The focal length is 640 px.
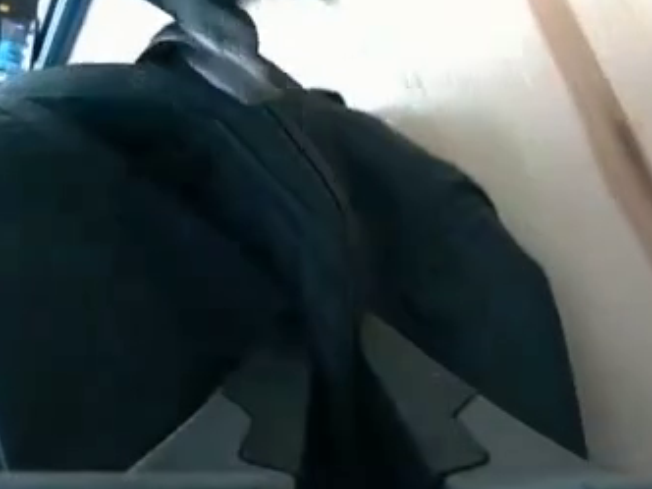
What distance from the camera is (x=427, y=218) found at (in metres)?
0.132

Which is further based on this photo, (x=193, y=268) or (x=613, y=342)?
(x=613, y=342)

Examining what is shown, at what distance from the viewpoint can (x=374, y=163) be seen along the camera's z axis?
0.132 m

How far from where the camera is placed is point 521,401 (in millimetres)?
126

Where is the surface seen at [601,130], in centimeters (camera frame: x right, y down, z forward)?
(6.1, -2.5, 14.5)

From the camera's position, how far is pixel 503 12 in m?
0.166

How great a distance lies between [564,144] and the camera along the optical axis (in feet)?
0.499

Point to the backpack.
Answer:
[325, 409]

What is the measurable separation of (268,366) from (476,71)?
12.0 cm

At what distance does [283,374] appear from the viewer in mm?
78

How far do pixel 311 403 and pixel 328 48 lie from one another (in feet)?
0.571

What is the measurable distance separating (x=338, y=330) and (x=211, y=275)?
0.084ft

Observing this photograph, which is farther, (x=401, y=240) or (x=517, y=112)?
(x=517, y=112)

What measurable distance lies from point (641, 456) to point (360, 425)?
83 mm

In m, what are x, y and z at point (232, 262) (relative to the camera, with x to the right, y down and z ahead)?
(-0.016, 0.003, 0.107)

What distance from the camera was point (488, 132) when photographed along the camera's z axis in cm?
17.0

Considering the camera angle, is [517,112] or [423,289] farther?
[517,112]

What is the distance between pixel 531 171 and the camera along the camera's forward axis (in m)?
0.159
